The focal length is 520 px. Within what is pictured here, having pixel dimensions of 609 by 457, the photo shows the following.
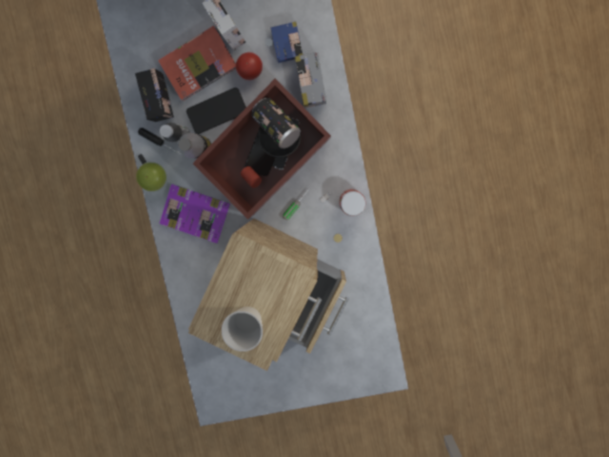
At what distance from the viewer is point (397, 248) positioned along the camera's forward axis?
86.74 inches

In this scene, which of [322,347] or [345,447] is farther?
[345,447]

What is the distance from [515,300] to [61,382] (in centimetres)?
202.2

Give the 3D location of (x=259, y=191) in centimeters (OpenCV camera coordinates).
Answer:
(-12.6, -10.2, 144.7)

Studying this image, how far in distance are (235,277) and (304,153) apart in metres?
0.444

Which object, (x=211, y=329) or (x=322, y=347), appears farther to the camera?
(x=322, y=347)

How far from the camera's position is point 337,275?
1350 millimetres

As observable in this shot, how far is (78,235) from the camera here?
2.247 meters

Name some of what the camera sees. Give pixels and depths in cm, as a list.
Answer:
- cylinder [250,177]: 137.1 cm
- phone [216,110]: 142.0 cm
- jar [352,202]: 134.4 cm
- box [154,95]: 135.6 cm

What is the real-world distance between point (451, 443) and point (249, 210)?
4.947 ft

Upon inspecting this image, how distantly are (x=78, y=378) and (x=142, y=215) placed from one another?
800mm

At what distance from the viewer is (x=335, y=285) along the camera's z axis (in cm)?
134.6

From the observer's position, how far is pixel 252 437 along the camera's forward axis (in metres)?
2.326

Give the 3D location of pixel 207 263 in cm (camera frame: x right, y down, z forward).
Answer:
(-27.5, 9.9, 147.9)

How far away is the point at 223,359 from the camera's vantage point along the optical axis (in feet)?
4.955

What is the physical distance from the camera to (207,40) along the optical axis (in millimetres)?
1384

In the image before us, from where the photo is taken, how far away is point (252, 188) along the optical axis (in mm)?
1446

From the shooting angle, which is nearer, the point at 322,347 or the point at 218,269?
the point at 218,269
